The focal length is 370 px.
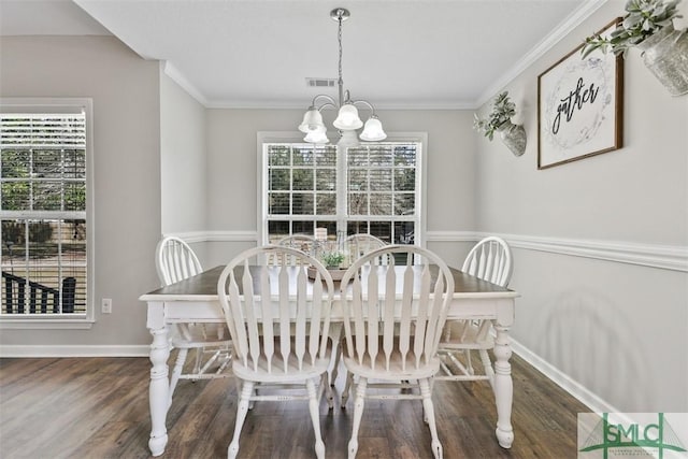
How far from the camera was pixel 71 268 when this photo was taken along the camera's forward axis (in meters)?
2.94

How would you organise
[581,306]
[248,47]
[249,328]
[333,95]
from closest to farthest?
1. [249,328]
2. [581,306]
3. [248,47]
4. [333,95]

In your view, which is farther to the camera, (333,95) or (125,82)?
(333,95)

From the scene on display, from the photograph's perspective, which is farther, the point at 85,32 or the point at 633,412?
the point at 85,32

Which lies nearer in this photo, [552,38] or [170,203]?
[552,38]

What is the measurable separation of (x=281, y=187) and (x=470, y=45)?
7.47 feet

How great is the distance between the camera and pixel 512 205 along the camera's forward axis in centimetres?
309

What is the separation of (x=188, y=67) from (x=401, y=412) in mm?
2991

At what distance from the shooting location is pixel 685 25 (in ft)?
4.96

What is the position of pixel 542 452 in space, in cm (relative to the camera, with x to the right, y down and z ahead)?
(91, 102, 170)

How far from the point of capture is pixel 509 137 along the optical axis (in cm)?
288

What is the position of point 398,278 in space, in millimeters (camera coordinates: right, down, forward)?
(312, 284, 2135)

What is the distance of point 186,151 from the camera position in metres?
3.42

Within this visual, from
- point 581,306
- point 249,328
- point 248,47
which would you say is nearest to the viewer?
point 249,328

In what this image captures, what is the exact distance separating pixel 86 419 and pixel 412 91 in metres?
3.48

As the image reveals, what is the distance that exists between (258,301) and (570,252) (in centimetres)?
189

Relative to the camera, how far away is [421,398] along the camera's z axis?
1651mm

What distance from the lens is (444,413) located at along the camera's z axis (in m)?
2.08

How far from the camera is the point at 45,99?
113 inches

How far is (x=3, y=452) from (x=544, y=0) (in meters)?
3.58

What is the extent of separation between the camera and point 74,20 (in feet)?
8.73

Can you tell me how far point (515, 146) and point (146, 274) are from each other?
3.05 m

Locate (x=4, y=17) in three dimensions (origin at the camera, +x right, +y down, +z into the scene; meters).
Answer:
(-2.39, -1.49, 2.62)
